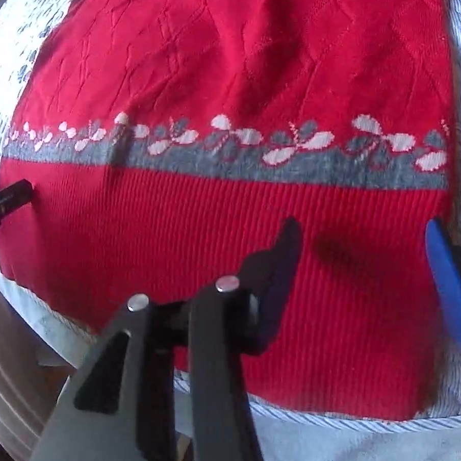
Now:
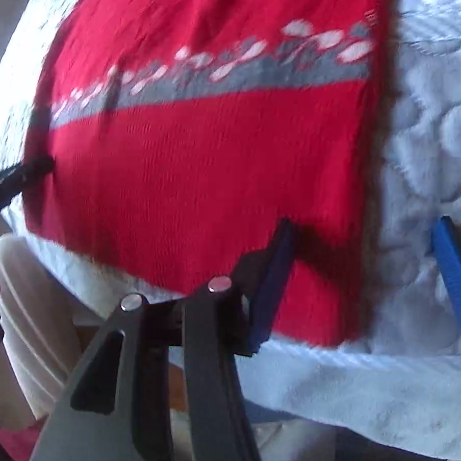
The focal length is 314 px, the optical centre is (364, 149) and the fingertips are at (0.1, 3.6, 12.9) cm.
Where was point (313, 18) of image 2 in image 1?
[383, 115]
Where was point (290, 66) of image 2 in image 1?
[363, 165]
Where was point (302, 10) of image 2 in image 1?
[370, 103]
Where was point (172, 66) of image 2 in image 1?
[208, 133]
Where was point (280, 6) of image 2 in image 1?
[344, 92]
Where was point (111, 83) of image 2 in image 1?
[120, 134]
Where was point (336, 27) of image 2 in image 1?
[409, 130]
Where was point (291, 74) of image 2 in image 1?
[365, 173]
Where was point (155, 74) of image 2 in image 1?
[182, 136]
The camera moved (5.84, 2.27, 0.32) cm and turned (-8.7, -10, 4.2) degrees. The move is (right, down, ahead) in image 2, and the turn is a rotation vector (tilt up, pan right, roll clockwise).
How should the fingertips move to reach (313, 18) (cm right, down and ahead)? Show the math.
Same point in image 1: (383, 115)
Lens distortion: noticeable, but triangulation still works here
Corrected for the turn = (383, 115) rotated by (8.7, 10, -4.2) degrees = (436, 60)
Disparity in x = 436 − 313 = 123 px
Pixels from centre = 436 − 364 = 72 px
Depth = (focal length × move right − pixels from centre × move ahead) ÷ disparity = (314 × 5.84 − 72 × 0.32) ÷ 123 = (1833.76 − 23.04) ÷ 123 = 1810.72 ÷ 123 = 14.7 cm
Right of the camera ≈ -2.6 cm
Down from the camera ≈ -6.6 cm
From the fingertips = (right, down, depth) − fingertips = (-2.6, -6.6, 14.7) − (0.1, 3.6, 12.9) = (-2.7, -10.2, 1.8) cm
Would closing now pinch that exact spot? no
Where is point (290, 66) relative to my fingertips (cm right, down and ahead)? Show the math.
Same point in image 1: (363, 165)
Lens distortion: small
Corrected for the turn = (363, 165) rotated by (8.7, 10, -4.2) degrees = (418, 115)
Disparity in x = 418 − 290 = 128 px
Pixels from centre = 418 − 364 = 54 px
Depth = (focal length × move right − pixels from centre × move ahead) ÷ disparity = (314 × 5.84 − 54 × 0.32) ÷ 128 = (1833.76 − 17.28) ÷ 128 = 1816.48 ÷ 128 = 14.2 cm
Right of the camera ≈ -3.5 cm
Down from the camera ≈ -3.9 cm
From the fingertips = (right, down, depth) − fingertips = (-3.5, -3.9, 14.2) − (0.1, 3.6, 12.9) = (-3.6, -7.5, 1.3) cm
Would closing now pinch that exact spot? no
